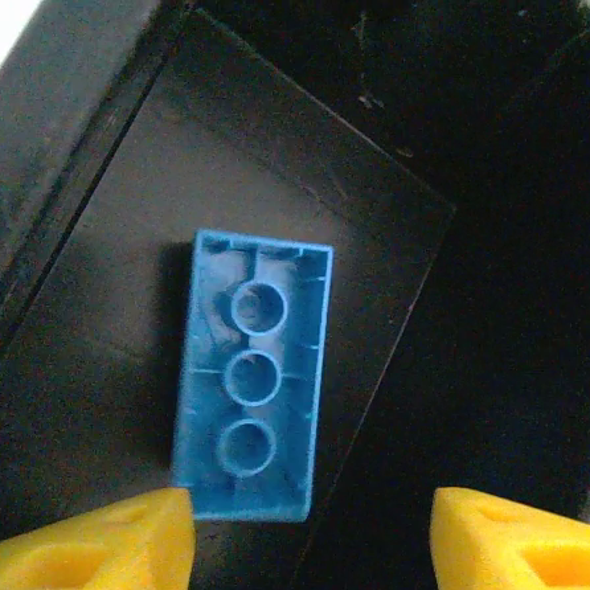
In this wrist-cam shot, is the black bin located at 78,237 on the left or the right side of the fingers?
Going by the photo, left.
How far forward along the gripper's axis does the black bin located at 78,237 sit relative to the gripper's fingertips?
Around 0.055 m forward.
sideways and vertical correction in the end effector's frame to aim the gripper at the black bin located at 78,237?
The gripper should go 0.057 m left and 0.035 m up.
